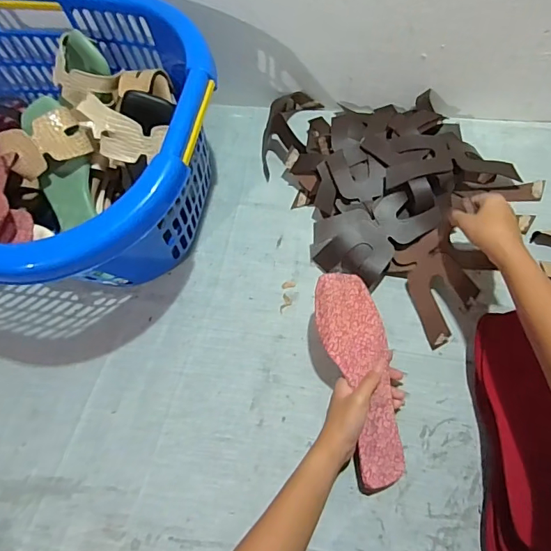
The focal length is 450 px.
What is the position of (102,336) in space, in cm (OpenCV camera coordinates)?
(-22.8, 8.1, 66.8)

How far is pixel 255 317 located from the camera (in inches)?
24.81

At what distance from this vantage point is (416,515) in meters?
0.49

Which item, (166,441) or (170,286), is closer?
(166,441)

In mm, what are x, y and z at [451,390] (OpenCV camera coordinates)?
(222, 144, 538)

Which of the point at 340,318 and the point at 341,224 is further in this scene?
the point at 341,224

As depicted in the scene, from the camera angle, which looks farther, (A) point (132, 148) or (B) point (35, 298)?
(B) point (35, 298)

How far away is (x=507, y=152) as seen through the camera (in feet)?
2.15

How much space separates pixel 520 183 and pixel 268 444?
0.51 metres

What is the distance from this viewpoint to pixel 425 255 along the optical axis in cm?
57.3

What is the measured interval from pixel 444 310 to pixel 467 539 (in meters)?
0.26

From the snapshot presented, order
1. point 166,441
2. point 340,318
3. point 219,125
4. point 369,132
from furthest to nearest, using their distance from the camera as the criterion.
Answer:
point 219,125
point 369,132
point 166,441
point 340,318

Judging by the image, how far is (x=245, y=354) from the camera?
2.008ft

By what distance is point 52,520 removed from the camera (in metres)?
0.57

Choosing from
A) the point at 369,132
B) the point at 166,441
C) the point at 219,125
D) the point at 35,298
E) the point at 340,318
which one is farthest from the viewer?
the point at 219,125

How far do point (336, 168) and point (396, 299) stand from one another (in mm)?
208

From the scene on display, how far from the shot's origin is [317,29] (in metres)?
0.62

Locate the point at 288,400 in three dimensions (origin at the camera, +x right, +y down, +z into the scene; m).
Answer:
(0.022, 0.155, 0.575)

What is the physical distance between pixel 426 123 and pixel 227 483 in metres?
0.55

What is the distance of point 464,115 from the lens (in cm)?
68.9

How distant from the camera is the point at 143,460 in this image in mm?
579

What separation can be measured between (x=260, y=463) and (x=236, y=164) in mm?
456

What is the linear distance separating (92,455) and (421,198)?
52.5 cm
